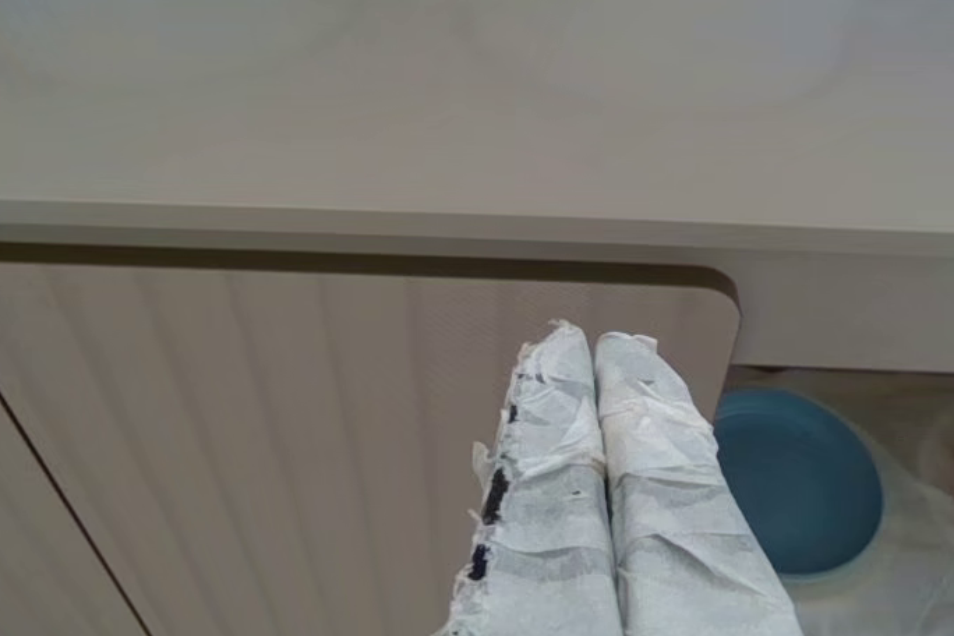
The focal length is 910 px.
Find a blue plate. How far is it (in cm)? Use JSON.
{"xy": [797, 460], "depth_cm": 84.8}
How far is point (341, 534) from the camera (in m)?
0.62
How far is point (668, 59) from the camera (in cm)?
50.8
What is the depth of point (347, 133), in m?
0.46
